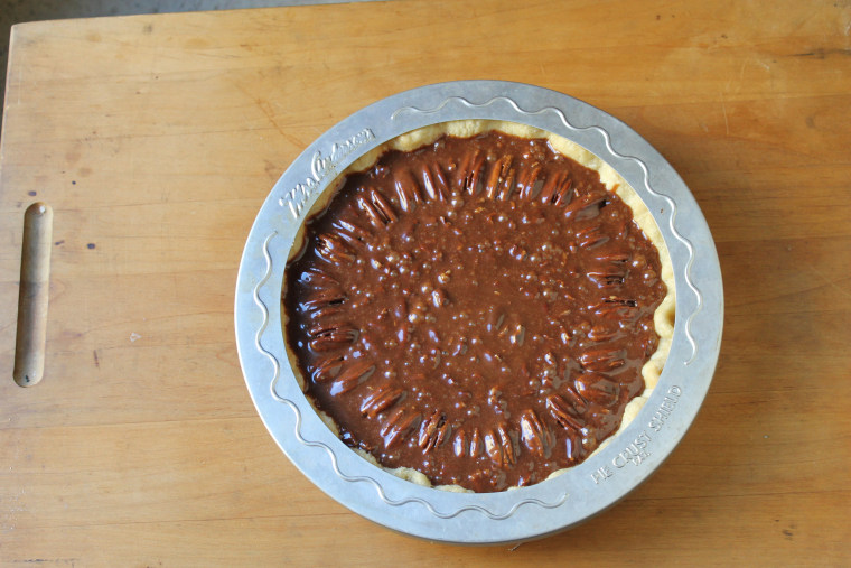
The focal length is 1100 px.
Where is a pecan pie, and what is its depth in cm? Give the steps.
Pixel: (477, 306)
Endpoints: (286, 329), (672, 282)
Size in the image = √((672 - 286)² + (329 - 282)²) = 389 px
Actual size ≈ 21.0 cm
Depth = focal length × actual size / size in the image = 1100 × 21.0 / 389 = 59.4 cm
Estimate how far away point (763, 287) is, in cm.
62.1
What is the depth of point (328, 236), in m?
0.61
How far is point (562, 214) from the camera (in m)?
0.61
